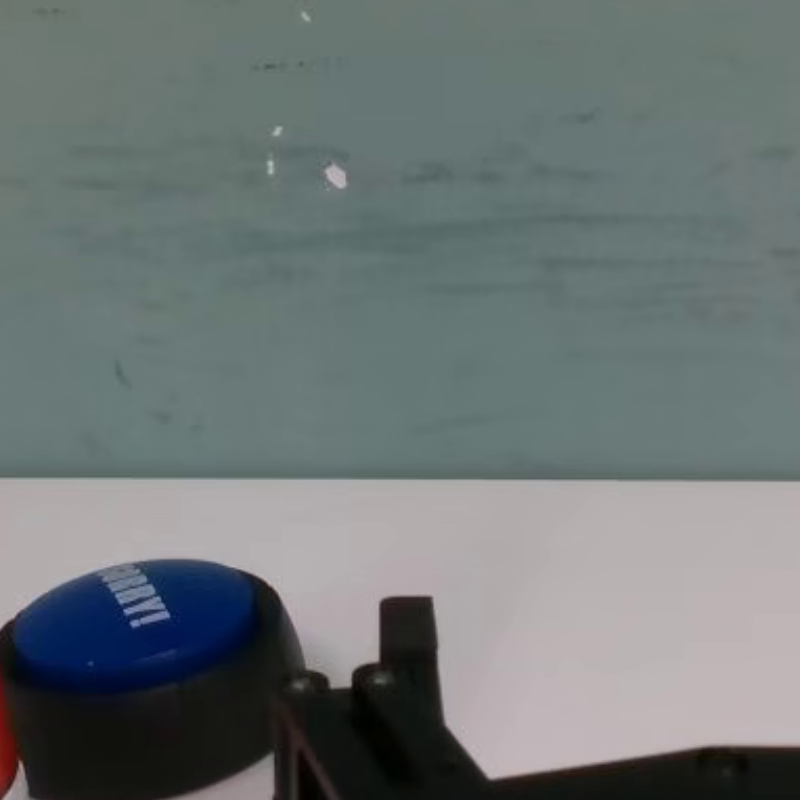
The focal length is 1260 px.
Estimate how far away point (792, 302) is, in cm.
45.6
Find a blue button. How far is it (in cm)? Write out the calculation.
Position in the image: (137, 625)
Opposite edges: (16, 646), (253, 606)
Size in the image = sqrt((253 - 16)^2 + (646 - 606)^2) = 240 px
Real size: about 6.2 cm
Depth = focal length * real size / size in the image = 1260 * 6.2 / 240 = 32.5 cm
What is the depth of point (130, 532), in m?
0.493
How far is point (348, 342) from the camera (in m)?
0.507
